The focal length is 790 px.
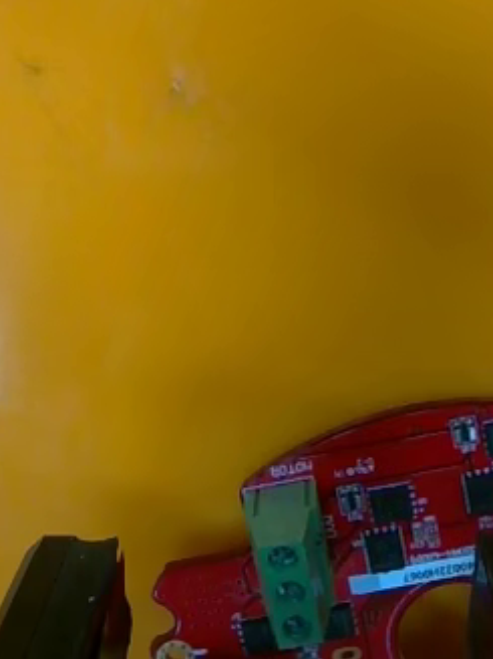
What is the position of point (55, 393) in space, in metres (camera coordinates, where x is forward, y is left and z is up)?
(0.115, 0.026, -0.008)

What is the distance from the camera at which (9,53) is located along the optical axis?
0.093 m

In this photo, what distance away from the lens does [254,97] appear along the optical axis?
9.4cm

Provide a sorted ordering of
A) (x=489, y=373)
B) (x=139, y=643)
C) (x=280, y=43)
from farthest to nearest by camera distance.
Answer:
(x=139, y=643) > (x=489, y=373) > (x=280, y=43)

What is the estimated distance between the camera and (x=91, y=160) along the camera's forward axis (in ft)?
0.325

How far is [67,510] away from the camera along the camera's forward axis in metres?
0.124

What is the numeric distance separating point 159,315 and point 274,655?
55mm

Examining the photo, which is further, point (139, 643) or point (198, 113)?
point (139, 643)

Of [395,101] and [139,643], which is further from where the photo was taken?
[139,643]

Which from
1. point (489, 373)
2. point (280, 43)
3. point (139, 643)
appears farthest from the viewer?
point (139, 643)

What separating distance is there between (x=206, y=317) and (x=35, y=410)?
0.028 metres

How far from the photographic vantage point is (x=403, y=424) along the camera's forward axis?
11.4 centimetres

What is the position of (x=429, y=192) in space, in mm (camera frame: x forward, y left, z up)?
(99, -23, 17)

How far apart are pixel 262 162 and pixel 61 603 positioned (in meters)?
0.055

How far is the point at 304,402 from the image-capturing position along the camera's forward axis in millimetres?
114

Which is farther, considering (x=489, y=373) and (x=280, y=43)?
(x=489, y=373)

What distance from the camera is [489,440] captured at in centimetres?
11.3

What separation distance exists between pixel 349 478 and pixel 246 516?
0.051 ft

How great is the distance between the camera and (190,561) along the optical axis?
0.124m

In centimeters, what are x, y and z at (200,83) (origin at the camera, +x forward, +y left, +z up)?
(9.4, 0.6, 3.0)

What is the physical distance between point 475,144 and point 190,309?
43 millimetres

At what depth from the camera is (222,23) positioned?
0.296 feet

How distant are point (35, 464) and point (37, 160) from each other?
0.046 metres
